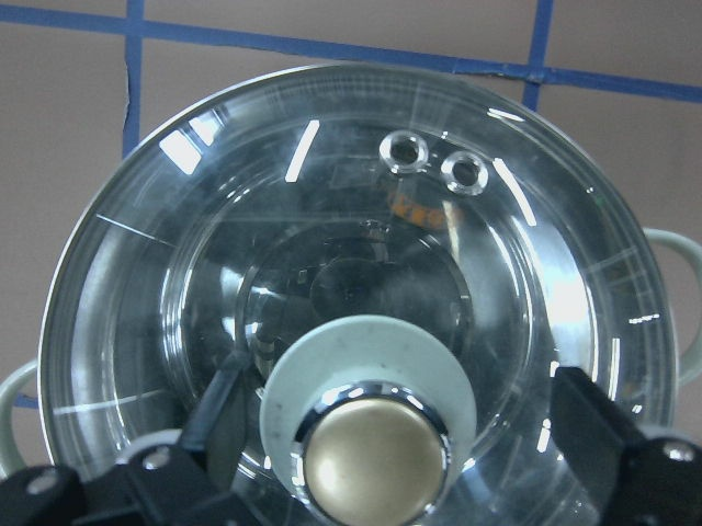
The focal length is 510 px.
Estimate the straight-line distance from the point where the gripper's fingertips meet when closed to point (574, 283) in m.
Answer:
0.087

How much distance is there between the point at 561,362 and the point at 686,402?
0.201 meters

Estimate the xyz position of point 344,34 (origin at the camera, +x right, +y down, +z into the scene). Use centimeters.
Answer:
(-0.9, -13.5, 30.5)

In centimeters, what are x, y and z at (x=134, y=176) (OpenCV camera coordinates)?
(-7.9, -3.0, 18.0)

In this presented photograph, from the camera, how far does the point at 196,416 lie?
11.8 cm

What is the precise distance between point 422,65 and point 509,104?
14.8 centimetres

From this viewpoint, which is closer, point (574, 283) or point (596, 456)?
point (596, 456)

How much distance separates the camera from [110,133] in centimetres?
30.9

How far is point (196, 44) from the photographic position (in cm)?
30.4

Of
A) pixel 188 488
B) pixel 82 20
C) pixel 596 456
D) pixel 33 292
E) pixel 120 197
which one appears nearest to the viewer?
pixel 188 488

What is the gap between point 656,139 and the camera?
31.9 cm

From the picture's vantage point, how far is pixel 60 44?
0.988 ft

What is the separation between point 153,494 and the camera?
89mm

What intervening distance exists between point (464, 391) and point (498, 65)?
0.736 ft

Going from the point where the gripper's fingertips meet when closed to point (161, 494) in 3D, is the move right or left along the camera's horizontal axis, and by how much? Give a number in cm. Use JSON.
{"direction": "left", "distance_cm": 4.6}

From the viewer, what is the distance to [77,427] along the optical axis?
193 millimetres

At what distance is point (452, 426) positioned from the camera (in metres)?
0.152

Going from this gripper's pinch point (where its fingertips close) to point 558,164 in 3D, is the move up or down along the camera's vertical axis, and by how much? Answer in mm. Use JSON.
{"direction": "up", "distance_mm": 72}

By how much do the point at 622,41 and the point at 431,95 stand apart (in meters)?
0.201

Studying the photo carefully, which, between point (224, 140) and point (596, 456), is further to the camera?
point (224, 140)

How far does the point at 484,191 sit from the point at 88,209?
14.3 centimetres

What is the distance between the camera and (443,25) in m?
0.306

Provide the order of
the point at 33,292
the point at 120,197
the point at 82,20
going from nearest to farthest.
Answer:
the point at 120,197 < the point at 82,20 < the point at 33,292

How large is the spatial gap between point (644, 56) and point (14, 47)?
37.7 centimetres

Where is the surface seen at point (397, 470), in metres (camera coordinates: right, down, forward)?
(0.010, 0.056, 0.137)

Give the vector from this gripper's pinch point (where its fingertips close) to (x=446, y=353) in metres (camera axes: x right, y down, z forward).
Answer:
(0.016, -0.010, 0.001)

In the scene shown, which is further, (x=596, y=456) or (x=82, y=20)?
(x=82, y=20)
